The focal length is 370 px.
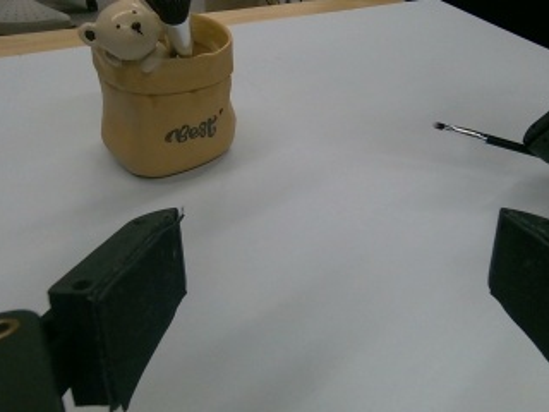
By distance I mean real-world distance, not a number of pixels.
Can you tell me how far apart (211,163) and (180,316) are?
11.5cm

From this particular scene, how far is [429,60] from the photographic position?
1.380 ft

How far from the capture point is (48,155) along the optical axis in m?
0.253

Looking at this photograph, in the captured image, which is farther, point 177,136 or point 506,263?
point 177,136

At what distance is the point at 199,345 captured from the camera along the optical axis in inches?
6.75

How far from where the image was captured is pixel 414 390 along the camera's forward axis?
0.164 m

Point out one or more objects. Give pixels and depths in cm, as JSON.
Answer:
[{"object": "thin black brush", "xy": [484, 136], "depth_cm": 24.1}, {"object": "tan pouch-shaped holder", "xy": [165, 110], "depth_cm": 21.3}]

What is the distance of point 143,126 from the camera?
0.709 feet

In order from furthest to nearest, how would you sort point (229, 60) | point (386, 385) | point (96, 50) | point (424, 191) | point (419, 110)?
point (419, 110) → point (424, 191) → point (229, 60) → point (96, 50) → point (386, 385)

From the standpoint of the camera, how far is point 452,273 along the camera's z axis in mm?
211

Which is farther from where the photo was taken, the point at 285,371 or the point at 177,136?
the point at 177,136

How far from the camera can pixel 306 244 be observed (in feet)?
0.713

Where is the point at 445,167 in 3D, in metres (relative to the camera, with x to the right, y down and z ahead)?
(0.133, -0.030, 0.281)

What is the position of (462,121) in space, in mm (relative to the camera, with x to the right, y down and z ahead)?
(174, -79, 333)

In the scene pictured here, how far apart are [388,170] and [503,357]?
14.3 cm

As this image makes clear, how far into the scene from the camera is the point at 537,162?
0.299m

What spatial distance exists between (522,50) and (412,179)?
0.367 meters
